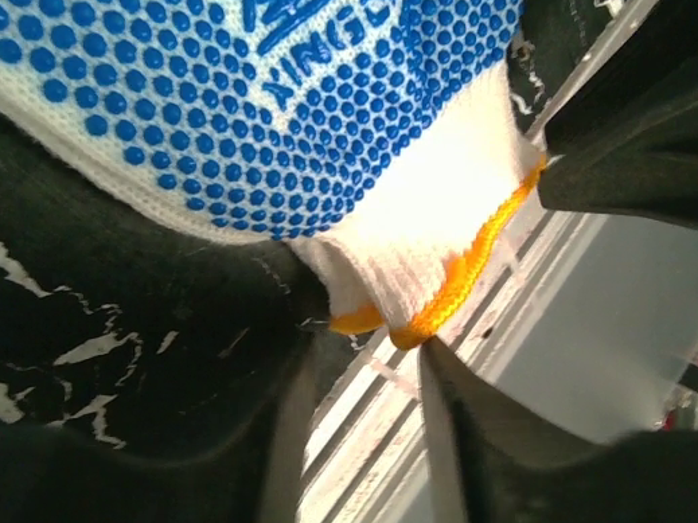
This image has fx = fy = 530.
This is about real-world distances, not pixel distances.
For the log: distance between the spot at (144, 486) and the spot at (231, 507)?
approx 0.022 m

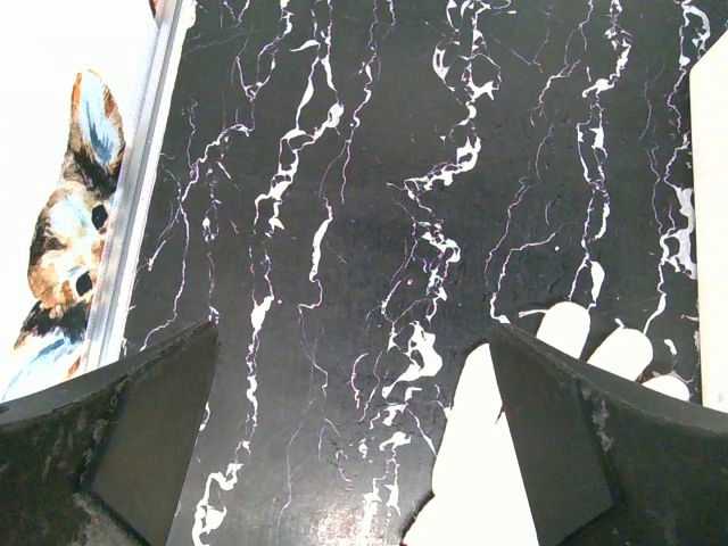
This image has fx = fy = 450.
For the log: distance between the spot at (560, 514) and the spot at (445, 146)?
approx 0.278 m

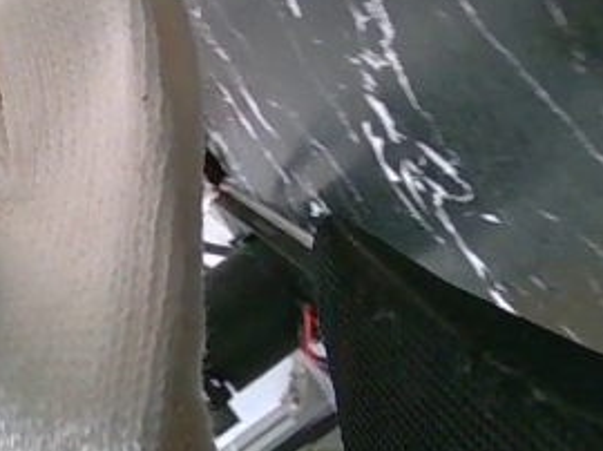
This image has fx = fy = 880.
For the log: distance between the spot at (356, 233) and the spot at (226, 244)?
approx 0.424 m

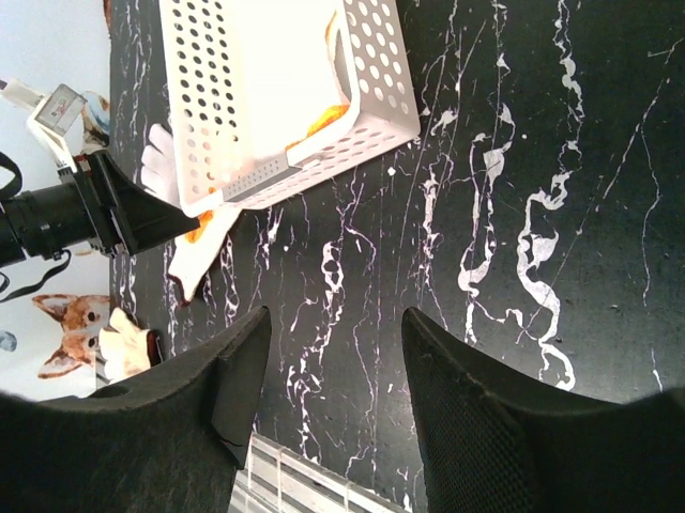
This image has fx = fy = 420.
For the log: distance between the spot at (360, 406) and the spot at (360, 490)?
approx 0.071 m

